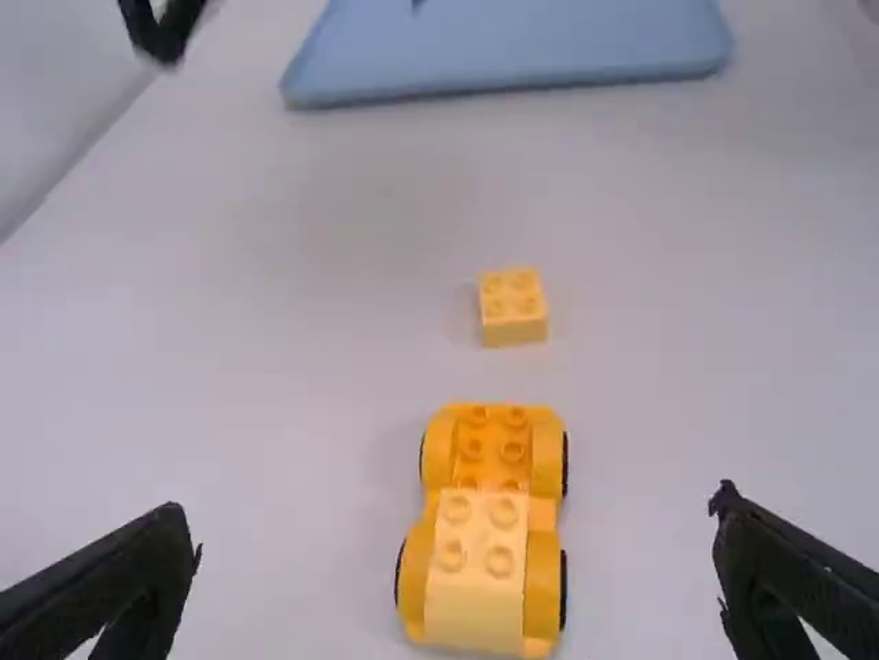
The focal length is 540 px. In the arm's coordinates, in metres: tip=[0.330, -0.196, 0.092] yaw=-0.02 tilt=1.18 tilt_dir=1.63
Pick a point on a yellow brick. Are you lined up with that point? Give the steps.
Yellow brick: at (514, 310)
Where the gripper would land if it went straight down: (515, 647)
Gap right in the image ~ 0.011 m
Gap up in the image ~ 0.150 m
Image right, in the arm's axes = (cos(yaw), sin(yaw)) = (cos(-0.02), sin(-0.02)) = (1.000, -0.020)
Image up, in the arm's axes = (-sin(yaw), cos(yaw)) = (0.020, 1.000)
Move = gap right * image right + gap up * image up = 0.011 * (1.000, -0.020) + 0.150 * (0.020, 1.000) = (0.014, 0.150) m
Goal = tip + move = (0.330, -0.196) + (0.014, 0.150) = (0.344, -0.046) m
Length of the move = sqrt(0.014**2 + 0.150**2) = 0.151 m
Lined up (within 0.02 m)? 0.151 >= 0.02, so no
